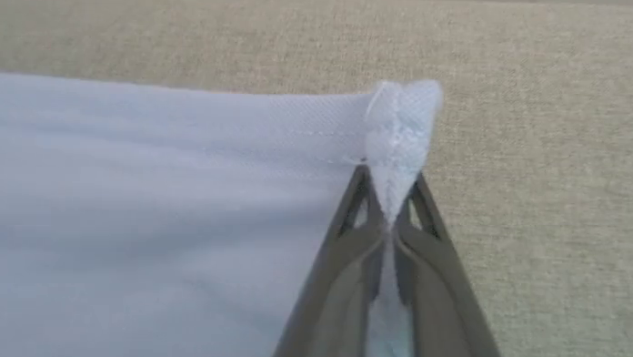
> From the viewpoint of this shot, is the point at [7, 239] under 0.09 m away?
No.
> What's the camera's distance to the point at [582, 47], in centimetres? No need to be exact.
17 cm.
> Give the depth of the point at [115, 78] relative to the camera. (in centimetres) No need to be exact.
19 cm.
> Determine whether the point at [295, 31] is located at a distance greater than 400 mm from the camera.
No.
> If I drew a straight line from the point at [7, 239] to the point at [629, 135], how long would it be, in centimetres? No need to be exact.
22 cm.
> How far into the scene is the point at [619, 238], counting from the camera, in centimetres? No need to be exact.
14 cm.
